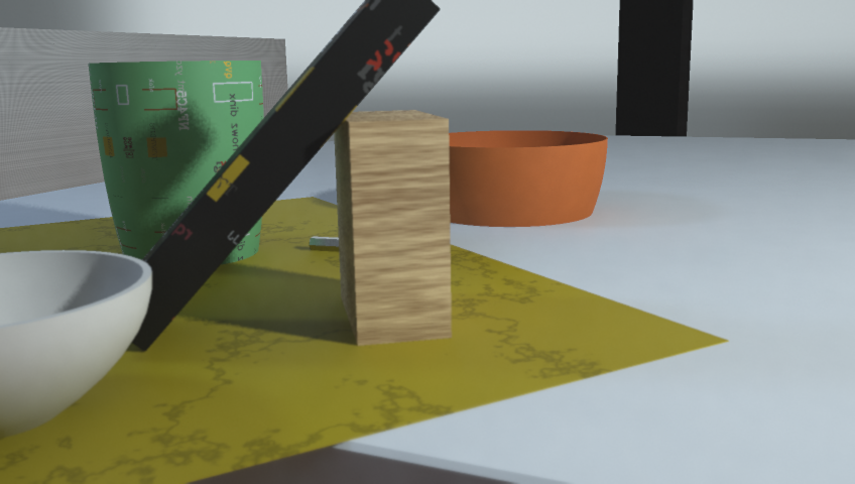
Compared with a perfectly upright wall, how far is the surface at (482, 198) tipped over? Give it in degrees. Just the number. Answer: 12
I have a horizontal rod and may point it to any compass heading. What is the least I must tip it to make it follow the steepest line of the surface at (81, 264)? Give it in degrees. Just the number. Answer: 83
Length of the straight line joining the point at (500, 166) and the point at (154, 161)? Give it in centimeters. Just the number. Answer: 22.4
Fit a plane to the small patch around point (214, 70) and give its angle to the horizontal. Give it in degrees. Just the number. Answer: 90
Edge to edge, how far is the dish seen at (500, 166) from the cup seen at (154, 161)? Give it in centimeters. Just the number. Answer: 12.5
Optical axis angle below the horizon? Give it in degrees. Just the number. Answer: 12
